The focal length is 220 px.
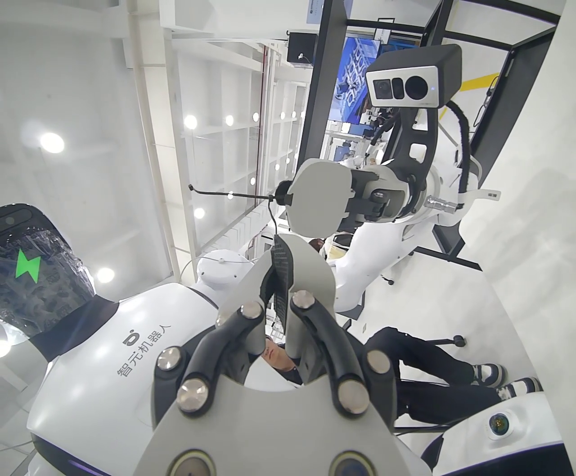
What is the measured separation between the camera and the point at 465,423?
1.592ft

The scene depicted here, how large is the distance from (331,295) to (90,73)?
313.0 centimetres

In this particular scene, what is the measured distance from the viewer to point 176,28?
2115 millimetres

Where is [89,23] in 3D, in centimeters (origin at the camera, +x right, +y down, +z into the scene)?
(-183.9, -199.4, 179.9)

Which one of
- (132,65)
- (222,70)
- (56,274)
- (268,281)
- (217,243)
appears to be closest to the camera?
(268,281)

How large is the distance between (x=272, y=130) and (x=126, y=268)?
11.791ft

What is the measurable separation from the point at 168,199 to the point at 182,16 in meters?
2.091

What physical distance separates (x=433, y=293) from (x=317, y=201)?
1780mm

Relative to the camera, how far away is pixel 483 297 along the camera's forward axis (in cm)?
104.2

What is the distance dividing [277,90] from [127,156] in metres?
3.074

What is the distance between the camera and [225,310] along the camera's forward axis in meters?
0.085

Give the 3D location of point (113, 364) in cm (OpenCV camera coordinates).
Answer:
(-20.7, 16.3, 25.1)

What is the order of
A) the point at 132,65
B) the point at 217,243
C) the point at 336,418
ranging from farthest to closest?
the point at 217,243 → the point at 132,65 → the point at 336,418

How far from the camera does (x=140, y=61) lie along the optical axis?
7.195 feet

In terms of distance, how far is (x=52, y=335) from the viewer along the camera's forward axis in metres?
0.309

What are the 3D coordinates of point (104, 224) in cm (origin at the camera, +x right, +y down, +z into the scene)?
(-212.7, -8.3, 251.9)

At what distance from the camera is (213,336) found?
71mm

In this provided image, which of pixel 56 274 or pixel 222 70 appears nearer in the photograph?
pixel 56 274

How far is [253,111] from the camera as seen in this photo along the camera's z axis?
13.667 feet

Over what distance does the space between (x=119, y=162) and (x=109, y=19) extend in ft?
4.751

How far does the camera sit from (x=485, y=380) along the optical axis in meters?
0.760

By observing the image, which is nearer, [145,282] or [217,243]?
[145,282]

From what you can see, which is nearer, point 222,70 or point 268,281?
point 268,281
